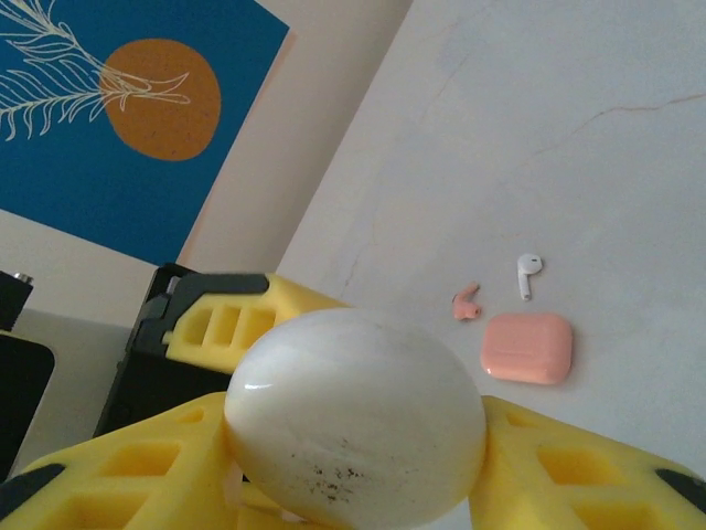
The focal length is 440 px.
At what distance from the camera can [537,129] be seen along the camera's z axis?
358 mm

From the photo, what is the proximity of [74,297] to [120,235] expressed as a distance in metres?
0.11

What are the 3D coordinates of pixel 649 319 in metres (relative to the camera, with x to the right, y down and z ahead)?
(0.167, 0.031, 0.240)

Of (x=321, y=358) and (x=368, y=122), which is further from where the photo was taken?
(x=368, y=122)

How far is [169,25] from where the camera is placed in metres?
0.58

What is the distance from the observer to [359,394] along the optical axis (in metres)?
0.07

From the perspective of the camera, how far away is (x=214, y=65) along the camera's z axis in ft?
2.02

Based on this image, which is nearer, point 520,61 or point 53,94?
point 520,61

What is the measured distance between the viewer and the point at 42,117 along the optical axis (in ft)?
1.79

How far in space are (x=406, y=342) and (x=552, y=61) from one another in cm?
39.1

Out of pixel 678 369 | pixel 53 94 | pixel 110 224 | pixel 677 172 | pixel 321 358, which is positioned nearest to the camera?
pixel 321 358

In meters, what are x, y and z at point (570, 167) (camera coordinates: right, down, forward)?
(0.162, -0.072, 0.318)

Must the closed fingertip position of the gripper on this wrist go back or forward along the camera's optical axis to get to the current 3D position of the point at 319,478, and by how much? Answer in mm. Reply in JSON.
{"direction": "back", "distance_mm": 17}

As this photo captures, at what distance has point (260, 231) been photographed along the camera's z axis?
0.71 metres

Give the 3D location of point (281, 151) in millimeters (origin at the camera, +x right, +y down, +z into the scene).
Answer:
(-111, -181, 694)

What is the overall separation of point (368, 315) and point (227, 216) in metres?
0.64

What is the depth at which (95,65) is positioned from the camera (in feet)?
1.82

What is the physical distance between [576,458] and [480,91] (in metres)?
0.43

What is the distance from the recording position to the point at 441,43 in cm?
53.4

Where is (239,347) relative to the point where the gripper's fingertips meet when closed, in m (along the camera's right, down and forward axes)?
(-0.029, -0.013, 0.015)

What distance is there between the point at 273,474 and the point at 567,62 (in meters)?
0.40

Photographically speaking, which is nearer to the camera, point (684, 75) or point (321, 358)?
point (321, 358)

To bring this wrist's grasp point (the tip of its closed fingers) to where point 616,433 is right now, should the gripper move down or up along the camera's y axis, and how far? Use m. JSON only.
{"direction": "down", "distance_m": 0.057}

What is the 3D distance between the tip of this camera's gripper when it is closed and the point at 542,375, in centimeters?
20.4

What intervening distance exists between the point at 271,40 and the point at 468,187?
0.42 m

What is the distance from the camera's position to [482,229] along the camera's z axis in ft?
1.20

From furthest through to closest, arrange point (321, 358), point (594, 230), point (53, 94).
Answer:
point (53, 94) → point (594, 230) → point (321, 358)
